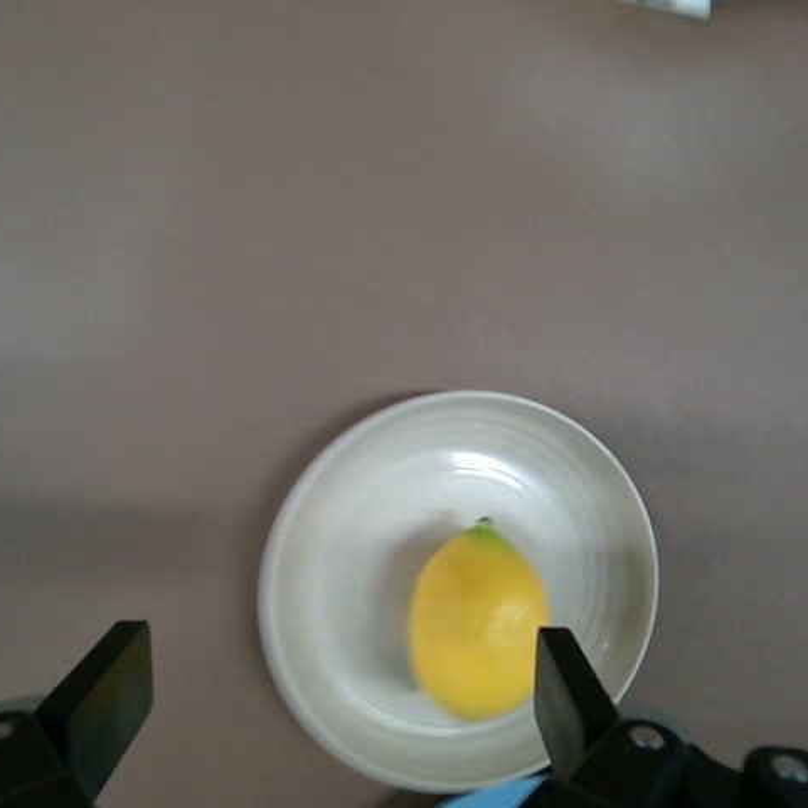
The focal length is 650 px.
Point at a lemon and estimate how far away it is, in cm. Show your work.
Position in the image: (478, 621)
Edge pixels: (452, 714), (502, 536)
Apparent size = sqrt((502 - 452)^2 + (714 - 536)^2) = 185 px
True size ≈ 8.1 cm
Depth = focal length * true size / apparent size = 650 * 8.1 / 185 = 28.5 cm
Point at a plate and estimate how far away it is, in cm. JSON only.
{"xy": [345, 539], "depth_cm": 32.0}
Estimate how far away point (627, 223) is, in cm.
34.5
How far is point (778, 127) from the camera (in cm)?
35.6
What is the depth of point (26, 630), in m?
0.309
